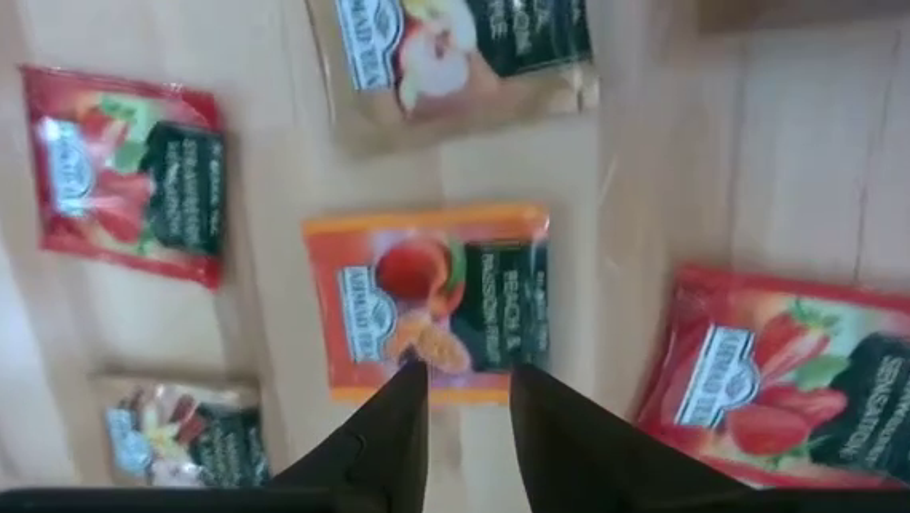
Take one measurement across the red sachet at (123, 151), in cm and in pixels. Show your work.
True size ≈ 6.4 cm
Opposite edges: (108, 260), (134, 80)
Apparent size = √((134 − 108)² + (260 − 80)²) = 182 px
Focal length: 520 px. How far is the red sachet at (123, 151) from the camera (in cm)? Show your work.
Depth = focal length × true size ÷ apparent size = 520 × 6.4 ÷ 182 = 18.3 cm
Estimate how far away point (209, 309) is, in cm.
18.6
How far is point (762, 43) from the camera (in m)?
0.126
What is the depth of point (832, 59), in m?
0.123
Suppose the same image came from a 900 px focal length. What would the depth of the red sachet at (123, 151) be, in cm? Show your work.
Depth = focal length × true size ÷ apparent size = 900 × 6.4 ÷ 182 = 31.6 cm
